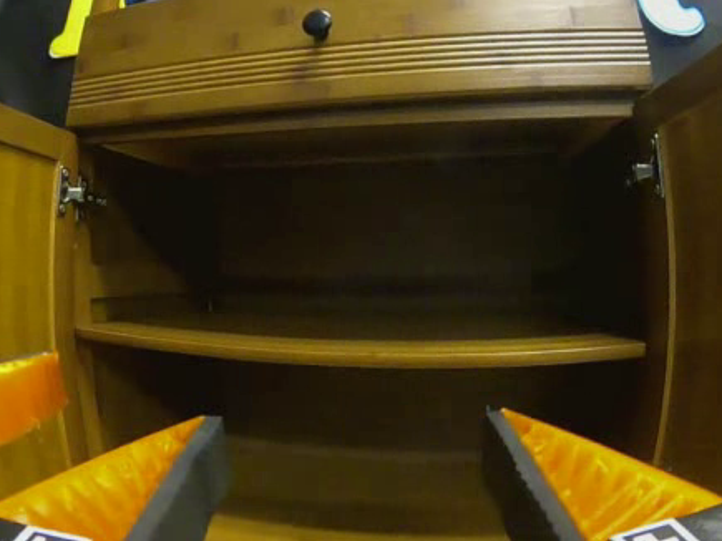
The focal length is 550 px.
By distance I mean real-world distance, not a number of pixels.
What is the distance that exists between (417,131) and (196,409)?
401mm

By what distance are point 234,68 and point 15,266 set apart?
18.4cm

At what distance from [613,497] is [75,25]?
91.1 centimetres

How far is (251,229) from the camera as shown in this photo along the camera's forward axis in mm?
579

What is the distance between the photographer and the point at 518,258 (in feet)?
1.79

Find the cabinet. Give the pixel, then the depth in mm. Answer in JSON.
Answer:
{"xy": [362, 233], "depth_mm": 562}

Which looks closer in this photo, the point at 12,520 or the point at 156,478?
the point at 12,520

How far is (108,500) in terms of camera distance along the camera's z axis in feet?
0.32

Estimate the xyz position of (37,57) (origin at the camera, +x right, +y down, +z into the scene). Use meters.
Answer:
(-0.528, -0.366, 0.682)

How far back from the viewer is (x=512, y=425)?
141 mm

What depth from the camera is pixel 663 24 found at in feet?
2.16

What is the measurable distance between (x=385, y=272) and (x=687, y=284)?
0.36 m

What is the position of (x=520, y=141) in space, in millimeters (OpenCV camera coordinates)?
(118, -103, 368)

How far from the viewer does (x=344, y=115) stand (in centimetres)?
28.1

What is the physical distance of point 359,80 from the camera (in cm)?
26.6

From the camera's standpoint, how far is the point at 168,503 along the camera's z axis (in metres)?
0.10

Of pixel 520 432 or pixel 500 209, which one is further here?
pixel 500 209
